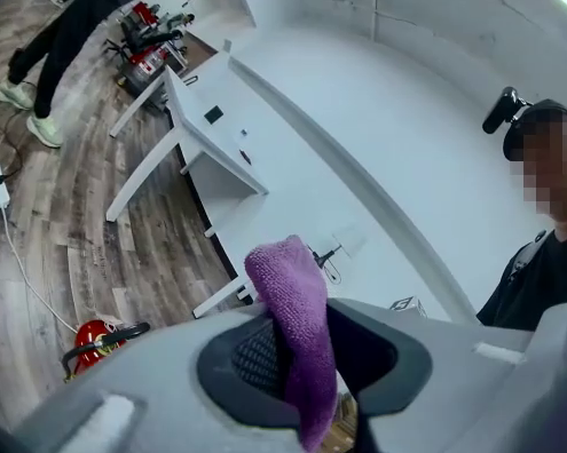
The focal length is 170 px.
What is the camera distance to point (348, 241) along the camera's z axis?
1.046 m

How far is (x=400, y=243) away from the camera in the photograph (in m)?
1.130

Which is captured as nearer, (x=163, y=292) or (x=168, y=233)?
(x=163, y=292)

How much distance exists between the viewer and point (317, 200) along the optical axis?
137.9 cm

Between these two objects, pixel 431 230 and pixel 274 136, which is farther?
pixel 274 136

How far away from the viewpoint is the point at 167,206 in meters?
1.365

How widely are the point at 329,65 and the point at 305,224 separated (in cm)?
182.6

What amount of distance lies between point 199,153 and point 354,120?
168.7 cm

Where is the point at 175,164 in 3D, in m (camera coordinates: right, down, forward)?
(-1.332, -0.738, 1.907)

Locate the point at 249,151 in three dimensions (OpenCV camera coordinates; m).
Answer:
(-0.364, -0.762, 1.682)

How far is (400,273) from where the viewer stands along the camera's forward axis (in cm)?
109.7

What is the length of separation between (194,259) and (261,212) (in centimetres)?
66.7

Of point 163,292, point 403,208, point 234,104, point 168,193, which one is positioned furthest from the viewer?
point 234,104

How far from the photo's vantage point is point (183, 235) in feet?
4.424

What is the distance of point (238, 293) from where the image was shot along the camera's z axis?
4.694 ft

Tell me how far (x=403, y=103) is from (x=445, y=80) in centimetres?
75.9

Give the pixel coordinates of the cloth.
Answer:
(296, 327)

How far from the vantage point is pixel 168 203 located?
1.405 m
